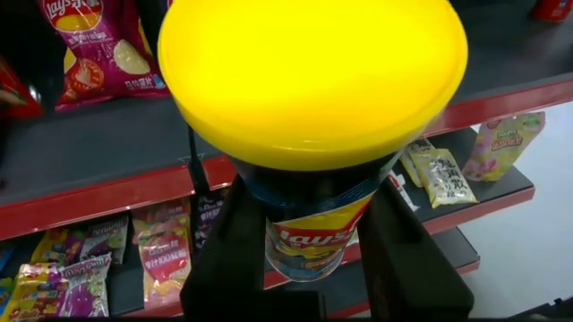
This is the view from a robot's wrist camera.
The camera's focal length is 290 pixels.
Give me the depth of the surface at (x=166, y=206). Report lengths in cm. No need to be exact. Reply in plain English.
Along the camera's viewing axis, the surface at (x=166, y=206) is 78 cm out.
Out of the surface at (x=136, y=15) and the surface at (x=40, y=302), which one is the farther away? Reply in plain English.
Of the surface at (x=136, y=15) and the surface at (x=40, y=302), the more distant from the viewpoint is the surface at (x=40, y=302).
Which is closest to the camera between the surface at (x=192, y=233) and the surface at (x=438, y=145)? Reply in plain English.
The nearer to the camera, of the surface at (x=192, y=233) and the surface at (x=438, y=145), is the surface at (x=192, y=233).
Looking at this photo, what's the depth of the surface at (x=495, y=101) in cm? No need to be exact. Reply in plain English.
Looking through the camera, the surface at (x=495, y=101) is about 43 cm away.
Camera-to-surface at (x=500, y=284) range in cm? No need to be exact. Reply in plain English.
The scene depth at the surface at (x=500, y=284) is 115 cm.
